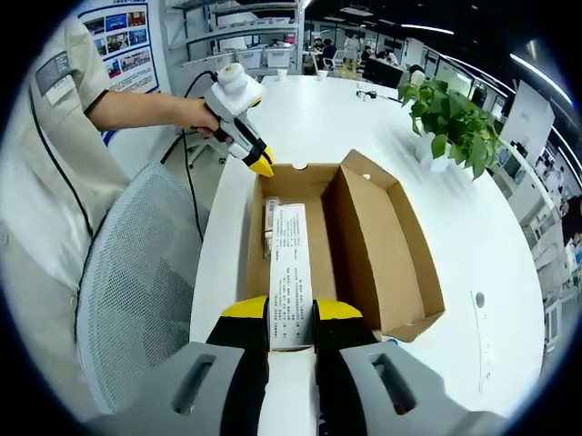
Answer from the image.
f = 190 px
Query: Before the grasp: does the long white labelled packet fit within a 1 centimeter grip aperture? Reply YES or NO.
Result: NO.
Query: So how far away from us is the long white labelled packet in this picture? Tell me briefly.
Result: About 12.1 centimeters.
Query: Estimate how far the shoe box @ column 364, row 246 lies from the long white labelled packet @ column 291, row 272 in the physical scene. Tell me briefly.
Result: approx 15.8 centimeters
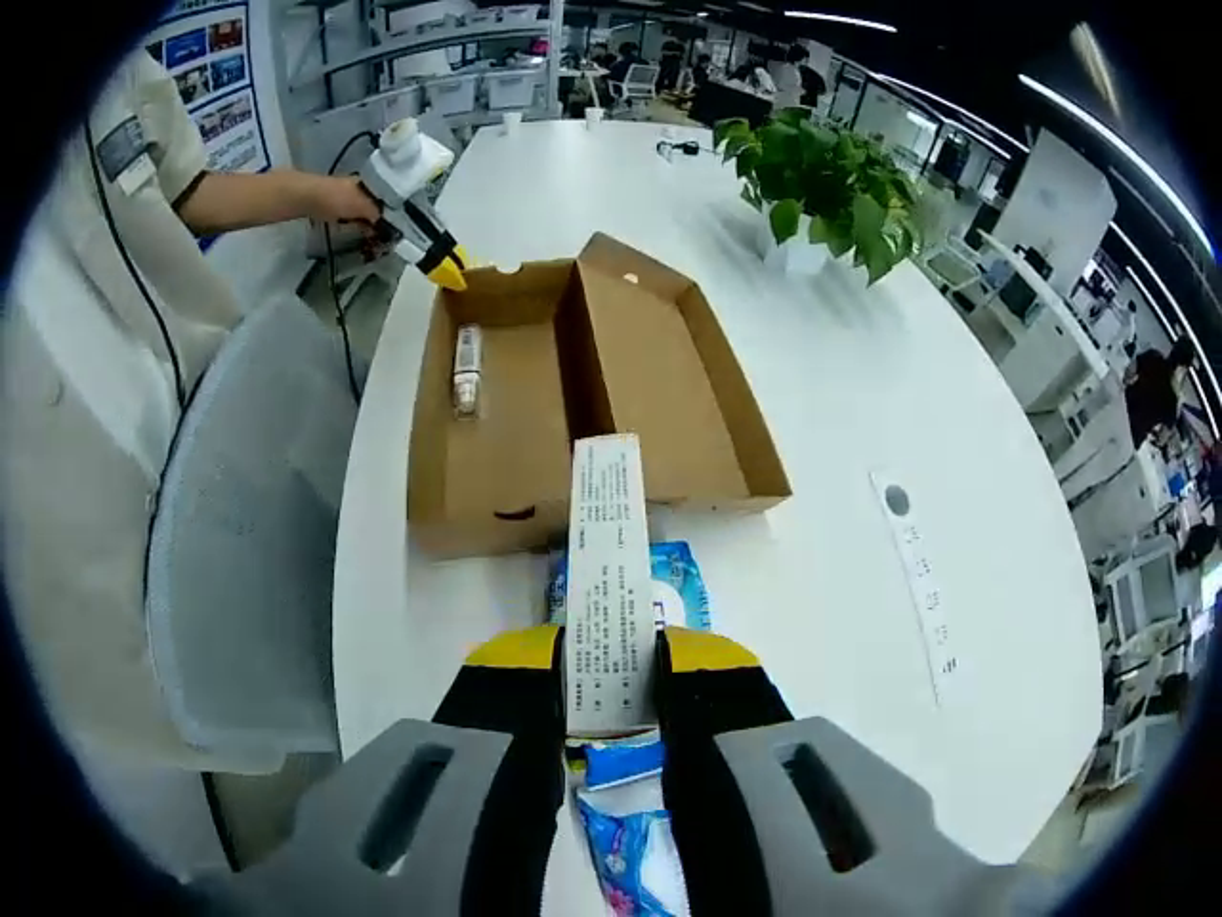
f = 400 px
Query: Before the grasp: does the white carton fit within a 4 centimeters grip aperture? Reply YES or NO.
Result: YES.
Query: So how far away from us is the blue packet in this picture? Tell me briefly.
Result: About 28.8 centimeters.
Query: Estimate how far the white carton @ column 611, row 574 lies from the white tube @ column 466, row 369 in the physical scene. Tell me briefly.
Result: approx 33.1 centimeters
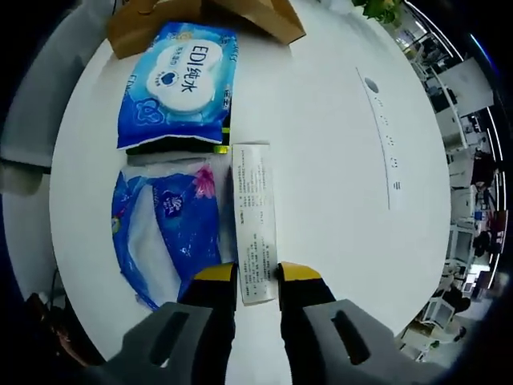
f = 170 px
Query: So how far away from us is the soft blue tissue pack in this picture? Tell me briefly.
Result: About 9.8 centimeters.
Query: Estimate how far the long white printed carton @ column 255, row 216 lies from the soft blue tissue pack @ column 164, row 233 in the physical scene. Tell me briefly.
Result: approx 6.3 centimeters
